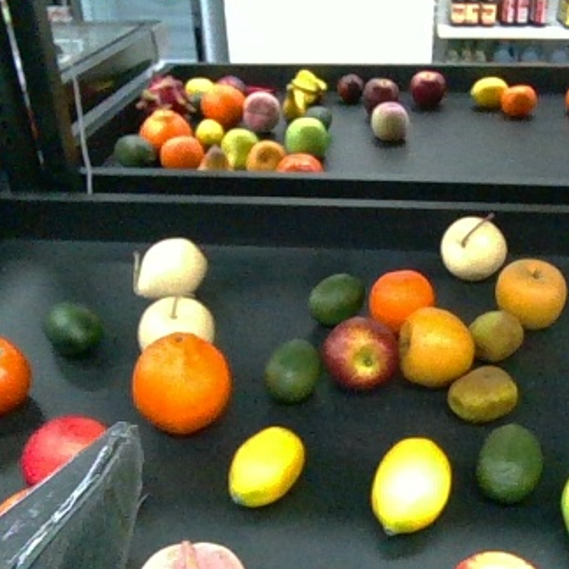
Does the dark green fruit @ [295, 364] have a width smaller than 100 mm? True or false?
true
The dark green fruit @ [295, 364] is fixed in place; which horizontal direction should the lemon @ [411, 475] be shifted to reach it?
left
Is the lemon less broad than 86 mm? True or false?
true
